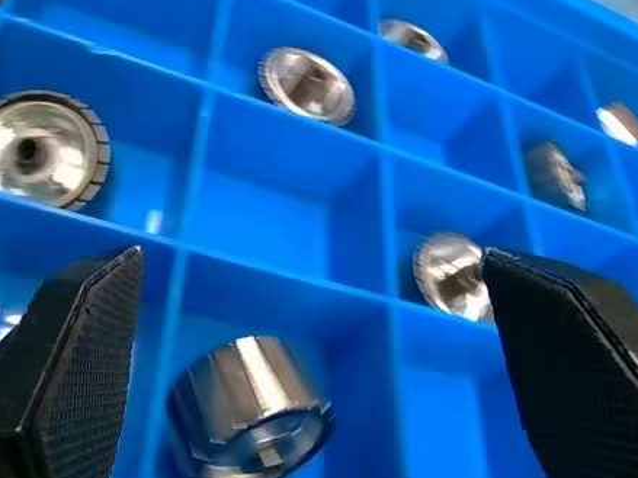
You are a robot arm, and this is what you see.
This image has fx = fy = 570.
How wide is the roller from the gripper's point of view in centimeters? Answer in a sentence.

My estimate is 3.1 centimetres.

